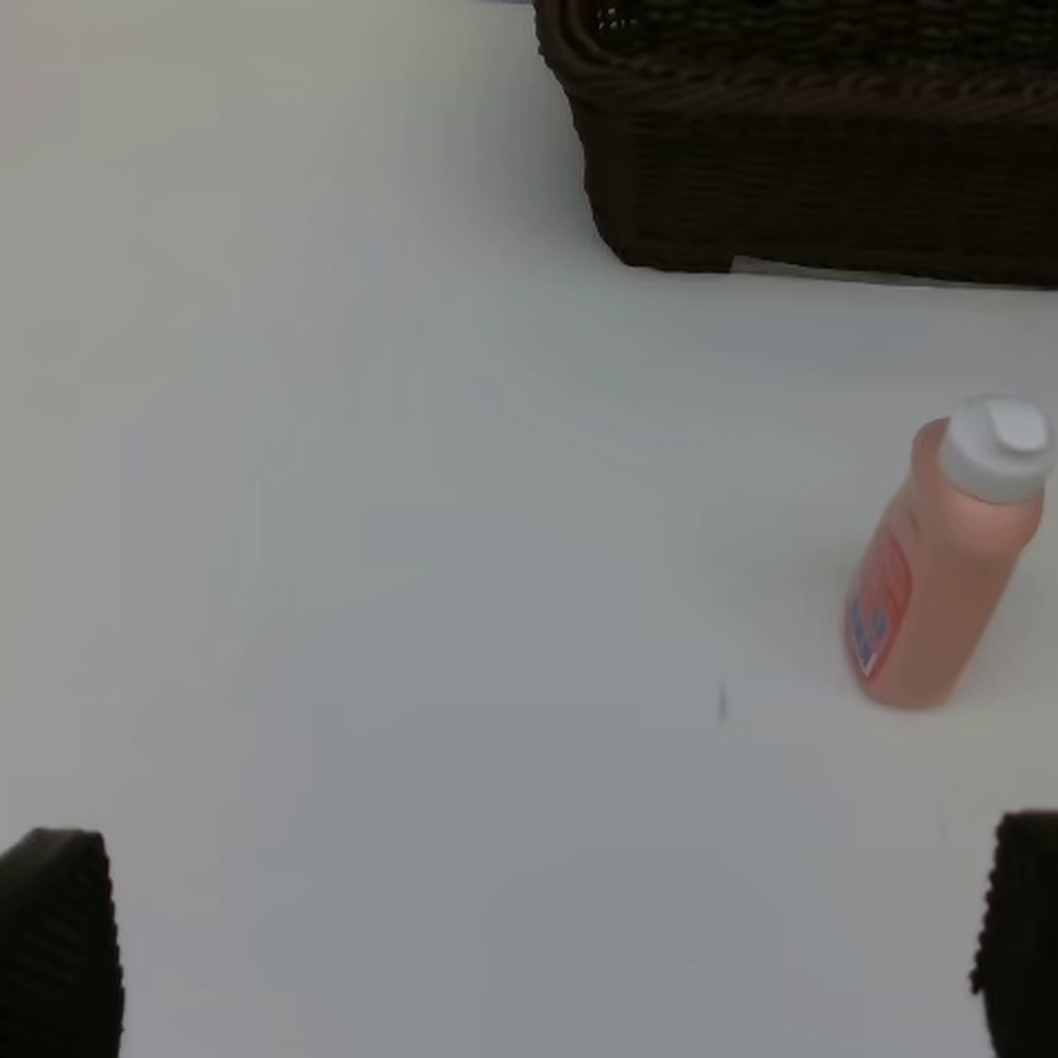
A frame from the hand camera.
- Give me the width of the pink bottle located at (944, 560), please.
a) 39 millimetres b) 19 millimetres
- a
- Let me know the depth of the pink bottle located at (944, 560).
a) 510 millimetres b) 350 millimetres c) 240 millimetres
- b
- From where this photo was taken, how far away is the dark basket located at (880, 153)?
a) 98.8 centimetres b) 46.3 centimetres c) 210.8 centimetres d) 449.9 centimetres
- b
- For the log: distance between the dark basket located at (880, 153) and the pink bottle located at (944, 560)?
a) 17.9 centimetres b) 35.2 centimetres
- a
